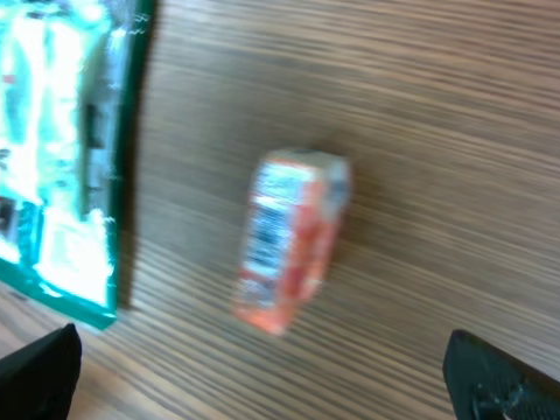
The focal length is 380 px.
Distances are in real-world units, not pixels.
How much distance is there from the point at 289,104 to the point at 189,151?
0.07 meters

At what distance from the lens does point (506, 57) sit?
0.16 metres

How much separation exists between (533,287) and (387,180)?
79mm

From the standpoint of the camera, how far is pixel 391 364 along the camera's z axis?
0.20 metres

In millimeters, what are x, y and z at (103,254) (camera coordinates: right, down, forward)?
(-114, 29, 238)

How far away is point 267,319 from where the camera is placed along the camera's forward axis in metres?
0.16

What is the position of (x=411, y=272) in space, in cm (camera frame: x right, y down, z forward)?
(6.4, 3.0, 18.7)

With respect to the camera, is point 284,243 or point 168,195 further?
point 168,195

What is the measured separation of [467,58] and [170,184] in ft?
0.54

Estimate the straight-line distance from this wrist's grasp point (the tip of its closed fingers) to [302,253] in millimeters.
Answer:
60

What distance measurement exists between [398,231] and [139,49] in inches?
6.73

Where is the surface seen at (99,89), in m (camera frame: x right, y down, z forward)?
(-0.101, -0.067, 0.205)

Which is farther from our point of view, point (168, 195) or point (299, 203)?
point (168, 195)

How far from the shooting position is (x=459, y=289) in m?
0.18

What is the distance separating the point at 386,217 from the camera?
186 millimetres

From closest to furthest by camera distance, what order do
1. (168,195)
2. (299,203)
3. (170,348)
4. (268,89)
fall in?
(299,203)
(268,89)
(168,195)
(170,348)

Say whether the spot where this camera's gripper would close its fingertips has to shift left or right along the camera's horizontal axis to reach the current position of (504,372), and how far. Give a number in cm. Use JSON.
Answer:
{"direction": "right", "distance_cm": 4.8}

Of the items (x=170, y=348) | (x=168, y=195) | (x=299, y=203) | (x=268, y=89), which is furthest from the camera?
(x=170, y=348)

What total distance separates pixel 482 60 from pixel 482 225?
7.1 cm

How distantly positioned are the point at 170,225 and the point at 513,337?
18.9 centimetres

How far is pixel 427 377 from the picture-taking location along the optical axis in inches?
7.70

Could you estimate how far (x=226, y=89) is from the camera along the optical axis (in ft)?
0.66

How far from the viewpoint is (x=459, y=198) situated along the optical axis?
6.86 inches

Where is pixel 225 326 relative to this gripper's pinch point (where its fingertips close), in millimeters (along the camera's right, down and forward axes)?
(-29, 37, 136)

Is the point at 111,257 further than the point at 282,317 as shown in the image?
Yes

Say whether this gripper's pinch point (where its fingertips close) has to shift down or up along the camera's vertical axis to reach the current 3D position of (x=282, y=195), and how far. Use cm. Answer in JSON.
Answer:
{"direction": "up", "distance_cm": 4.0}

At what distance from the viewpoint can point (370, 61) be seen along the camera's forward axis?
0.17 meters
